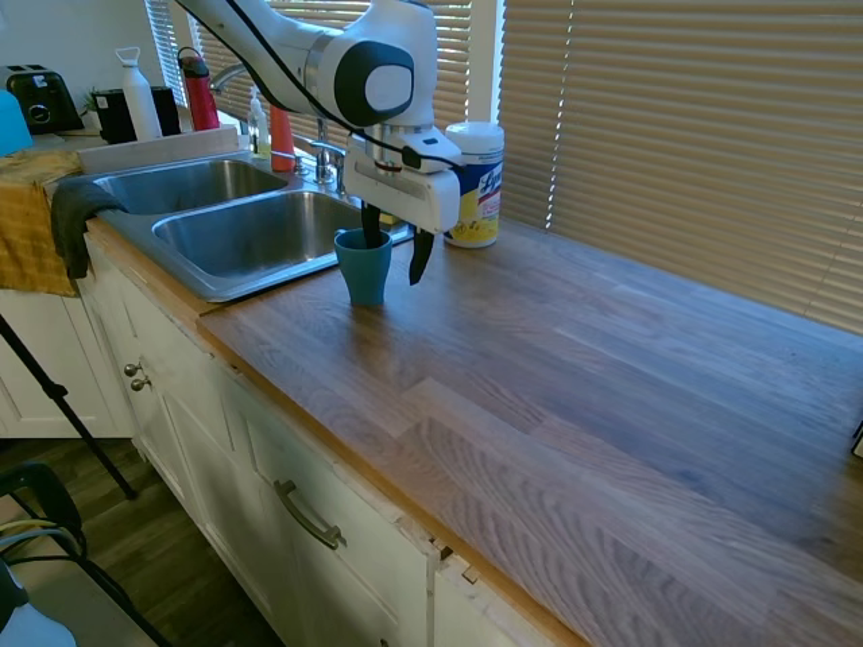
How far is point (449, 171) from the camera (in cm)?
65.3
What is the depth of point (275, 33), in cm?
57.1
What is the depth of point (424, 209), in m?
0.670
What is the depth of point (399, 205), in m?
0.701
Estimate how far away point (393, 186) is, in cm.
69.7
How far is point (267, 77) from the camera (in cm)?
58.6
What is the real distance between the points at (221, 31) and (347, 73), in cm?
13.2
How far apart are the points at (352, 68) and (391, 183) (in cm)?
19.0
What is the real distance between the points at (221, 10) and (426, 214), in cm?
30.1
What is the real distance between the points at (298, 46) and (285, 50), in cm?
1.9
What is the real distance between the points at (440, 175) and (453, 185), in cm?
2.1
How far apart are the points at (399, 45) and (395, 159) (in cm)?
12.7
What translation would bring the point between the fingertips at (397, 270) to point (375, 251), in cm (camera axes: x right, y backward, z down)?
-3.3, -0.9, -2.9
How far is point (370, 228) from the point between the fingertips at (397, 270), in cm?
7.2
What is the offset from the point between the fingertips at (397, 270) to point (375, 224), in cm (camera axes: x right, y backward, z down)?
-3.0, 1.5, -6.5
